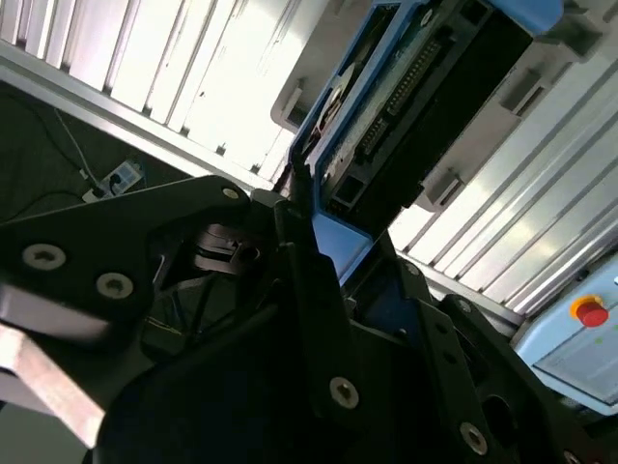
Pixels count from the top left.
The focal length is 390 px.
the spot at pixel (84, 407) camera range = 5.8 centimetres
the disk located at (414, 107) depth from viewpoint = 10.0 centimetres
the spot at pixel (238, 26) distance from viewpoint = 33.6 centimetres
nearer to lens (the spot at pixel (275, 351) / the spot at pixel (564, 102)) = the spot at pixel (275, 351)
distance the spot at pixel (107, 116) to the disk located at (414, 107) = 36.9 centimetres
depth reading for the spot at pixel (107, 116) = 37.9 centimetres
